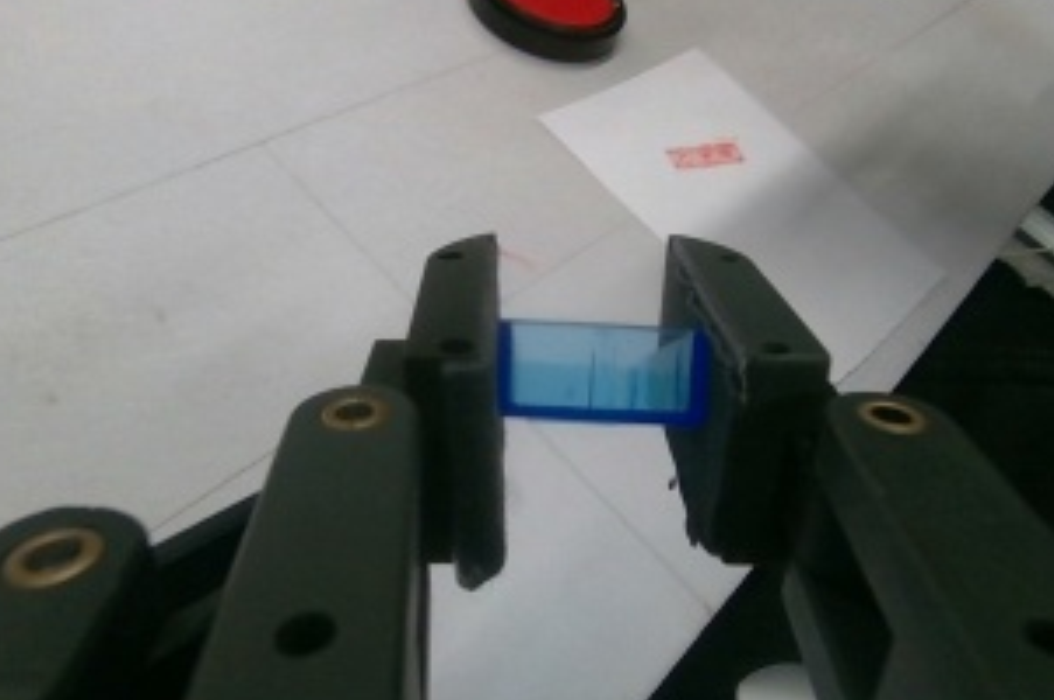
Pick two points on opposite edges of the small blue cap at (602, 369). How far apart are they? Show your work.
True span ~ 1.3 cm
Edges: (600, 422), (605, 324)
Apparent span = sqrt((605 - 600)**2 + (422 - 324)**2) = 98 px
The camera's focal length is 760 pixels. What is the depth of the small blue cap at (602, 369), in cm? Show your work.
Depth = focal length * true span / apparent span = 760 * 1.3 / 98 = 10.1 cm
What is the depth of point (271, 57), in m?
0.27
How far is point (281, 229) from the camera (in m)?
0.23
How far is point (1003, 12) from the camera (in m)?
0.48
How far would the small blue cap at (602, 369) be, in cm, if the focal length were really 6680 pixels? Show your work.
Depth = focal length * true span / apparent span = 6680 * 1.3 / 98 = 88.6 cm
